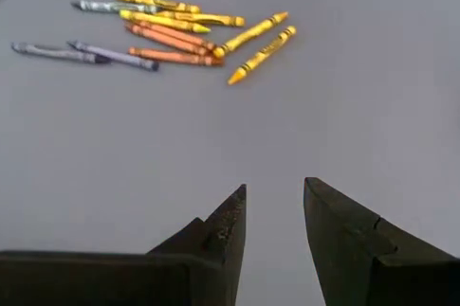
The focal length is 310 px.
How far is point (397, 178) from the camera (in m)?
0.244
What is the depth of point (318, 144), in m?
0.255
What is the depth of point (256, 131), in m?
0.258
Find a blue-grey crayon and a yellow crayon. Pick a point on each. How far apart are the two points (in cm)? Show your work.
Blue-grey crayon: at (24, 48), depth ≈ 28.7 cm
Yellow crayon: at (275, 45), depth ≈ 29.6 cm
Offset in the image plane ≈ 23.8 cm
Depth offset = 29.6 - 28.7 = 0.9 cm
Straight-line distance = √(offset in the image plane² + depth offset²) = √(23.8² + 0.9²) = 23.8 cm
